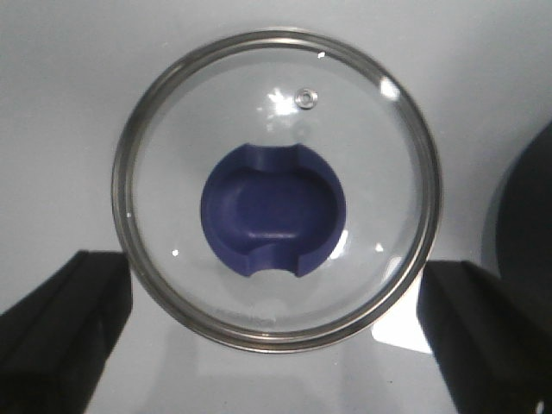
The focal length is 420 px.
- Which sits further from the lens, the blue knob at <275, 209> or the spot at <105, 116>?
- The spot at <105, 116>
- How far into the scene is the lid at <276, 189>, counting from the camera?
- 186 mm
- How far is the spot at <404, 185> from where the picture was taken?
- 234 mm
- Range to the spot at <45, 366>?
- 66 mm
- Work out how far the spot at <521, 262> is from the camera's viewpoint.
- 204 mm
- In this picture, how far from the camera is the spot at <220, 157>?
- 233 mm
